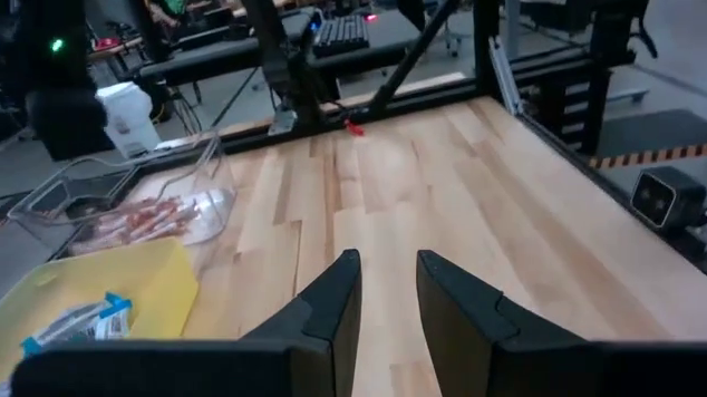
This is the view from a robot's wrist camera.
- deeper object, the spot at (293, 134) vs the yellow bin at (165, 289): the spot at (293, 134)
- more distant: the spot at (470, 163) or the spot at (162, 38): the spot at (162, 38)
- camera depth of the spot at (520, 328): 0.06 m
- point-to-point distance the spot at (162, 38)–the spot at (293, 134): 0.63 m
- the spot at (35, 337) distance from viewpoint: 0.37 m
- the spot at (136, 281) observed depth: 0.43 m
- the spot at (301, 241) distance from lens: 0.45 m
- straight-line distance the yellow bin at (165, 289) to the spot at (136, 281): 0.11 m
